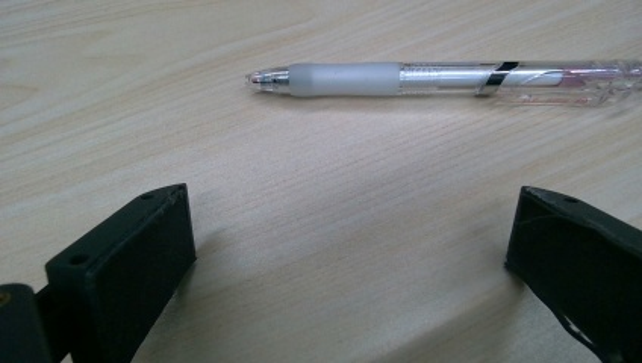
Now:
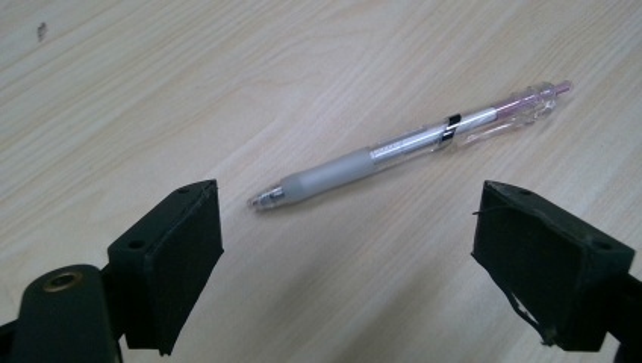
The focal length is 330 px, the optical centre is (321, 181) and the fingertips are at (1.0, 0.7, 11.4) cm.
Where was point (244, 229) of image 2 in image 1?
[233, 105]
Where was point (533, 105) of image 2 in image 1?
[612, 80]
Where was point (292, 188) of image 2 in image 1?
[301, 79]
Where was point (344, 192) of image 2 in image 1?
[356, 107]
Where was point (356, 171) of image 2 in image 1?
[377, 86]
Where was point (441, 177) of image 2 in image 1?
[472, 125]
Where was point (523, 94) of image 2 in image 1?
[605, 65]
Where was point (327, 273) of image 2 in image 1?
[307, 175]
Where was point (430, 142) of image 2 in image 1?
[472, 84]
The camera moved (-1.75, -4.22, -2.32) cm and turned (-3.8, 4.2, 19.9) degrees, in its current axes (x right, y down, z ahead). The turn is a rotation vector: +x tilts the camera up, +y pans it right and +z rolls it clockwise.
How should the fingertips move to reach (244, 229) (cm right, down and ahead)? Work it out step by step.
In image 1: (233, 105)
Lens distortion: small
With the camera's turn undone = (233, 105) rotated by (3.8, -4.2, -19.9) degrees = (180, 120)
Parallax in y = 120 − 229 = -109 px
Pixels from centre = 120 − 181 = -61 px
Depth = (focal length × move down − pixels from centre × move ahead) / parallax = (330 × (-4.22) − (-61) × (-2.32)) / (-109) = (-1392.6 − 141.52) / (-109) = -1534.12 / (-109) = 14.1 cm
Right of the camera = (x − centre x) × depth / focal length = (244 − 321) × 14.1 / 330 = -3.3 cm
Down from the camera = (y − centre y) × depth / focal length = (229 − 181) × 14.1 / 330 = 2.1 cm
Offset = (right, down, depth) − fingertips = (-3.3, 2.1, 14.1) − (1.0, 0.7, 11.4) = (-4.3, 1.4, 2.7) cm
Would the fingertips close on that exact spot? no
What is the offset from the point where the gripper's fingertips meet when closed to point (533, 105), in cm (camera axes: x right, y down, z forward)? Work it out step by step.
In image 1: (612, 80)
Lens distortion: small
With the camera's turn undone = (612, 80) rotated by (3.8, -4.2, -19.9) degrees = (527, -26)
Parallax in y = -26 − 105 = -131 px
Pixels from centre = -26 − 181 = -207 px
Depth = (focal length × move down − pixels from centre × move ahead) / parallax = (330 × (-4.22) − (-207) × (-2.32)) / (-131) = (-1392.6 − 480.24) / (-131) = -1872.84 / (-131) = 14.3 cm
Right of the camera ≈ 9.3 cm
Down from the camera ≈ -3.4 cm
Offset = (right, down, depth) − fingertips = (9.3, -3.4, 14.3) − (1.0, 0.7, 11.4) = (8.3, -4.1, 2.9) cm
Would the fingertips close on that exact spot? no
